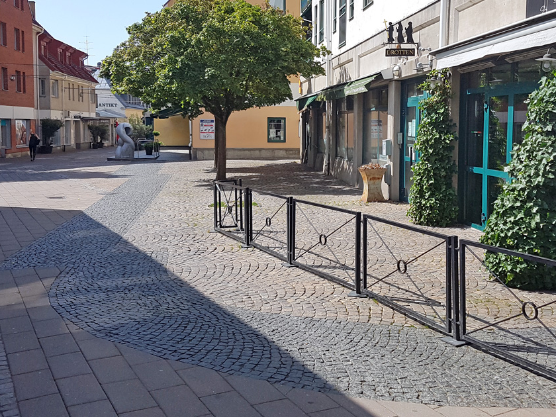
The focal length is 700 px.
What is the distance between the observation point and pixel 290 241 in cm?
888

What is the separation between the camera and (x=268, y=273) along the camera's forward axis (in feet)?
27.8

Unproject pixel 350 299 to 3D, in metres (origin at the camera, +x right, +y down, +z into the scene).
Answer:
(0.74, 0.93, 7.11)

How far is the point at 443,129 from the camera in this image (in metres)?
11.4

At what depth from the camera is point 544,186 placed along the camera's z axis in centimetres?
706

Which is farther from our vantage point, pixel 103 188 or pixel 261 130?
pixel 261 130

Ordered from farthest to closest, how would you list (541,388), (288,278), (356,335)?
(288,278) → (356,335) → (541,388)

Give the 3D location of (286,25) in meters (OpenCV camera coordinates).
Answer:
(0.25, -5.41, 20.65)

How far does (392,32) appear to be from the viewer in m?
14.3

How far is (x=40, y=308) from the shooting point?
698 cm

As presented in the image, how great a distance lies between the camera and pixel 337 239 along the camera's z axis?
7.97 metres

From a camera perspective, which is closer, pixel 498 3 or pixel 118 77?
pixel 498 3

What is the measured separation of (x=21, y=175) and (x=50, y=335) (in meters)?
22.6

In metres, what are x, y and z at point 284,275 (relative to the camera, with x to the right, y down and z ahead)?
(0.08, 0.80, 8.32)

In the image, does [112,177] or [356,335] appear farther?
[112,177]

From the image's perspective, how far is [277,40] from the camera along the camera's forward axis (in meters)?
19.7

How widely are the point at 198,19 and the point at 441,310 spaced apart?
15.8 meters

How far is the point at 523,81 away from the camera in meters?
9.35

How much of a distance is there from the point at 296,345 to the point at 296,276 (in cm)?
266

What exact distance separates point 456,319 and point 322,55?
17578mm

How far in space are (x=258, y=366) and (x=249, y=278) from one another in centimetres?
302

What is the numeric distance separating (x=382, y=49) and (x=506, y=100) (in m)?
6.81

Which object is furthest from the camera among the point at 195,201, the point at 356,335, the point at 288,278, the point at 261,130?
the point at 261,130
